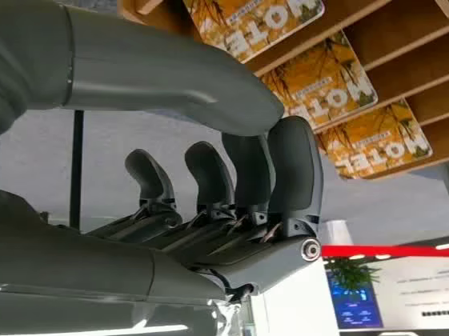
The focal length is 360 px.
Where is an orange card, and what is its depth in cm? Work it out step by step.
Location: (373, 141)
Endpoints: (331, 160), (419, 126)
Size in pixels = sqrt((419 - 331)**2 + (160 - 126)**2) = 94 px
Actual size ~ 5.8 cm
Distance = focal length * actual size / size in pixels = 360 * 5.8 / 94 = 22.2 cm
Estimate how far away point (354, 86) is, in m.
0.185
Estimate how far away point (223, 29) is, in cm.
16.3
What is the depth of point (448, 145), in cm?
23.4
